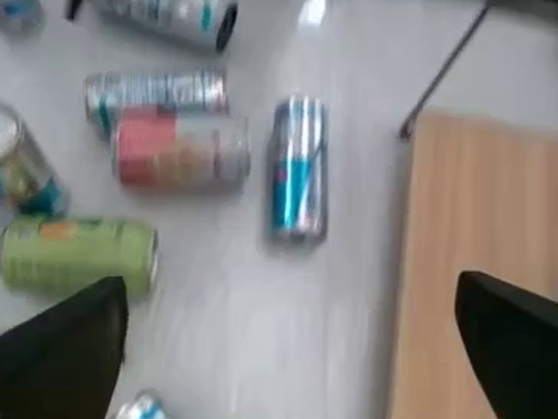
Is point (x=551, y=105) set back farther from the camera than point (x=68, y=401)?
yes
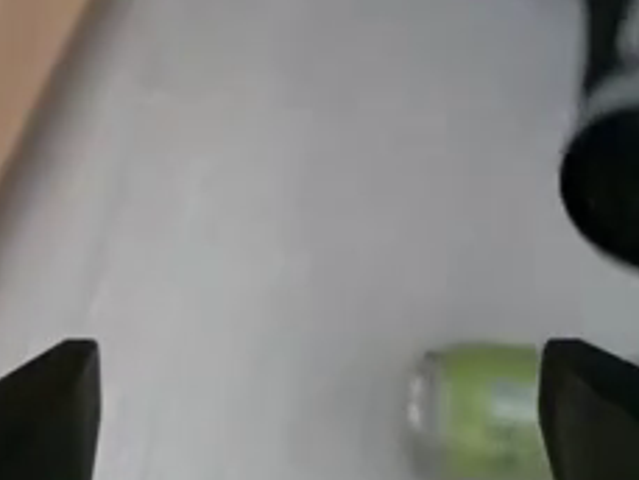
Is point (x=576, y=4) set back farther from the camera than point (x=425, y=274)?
yes
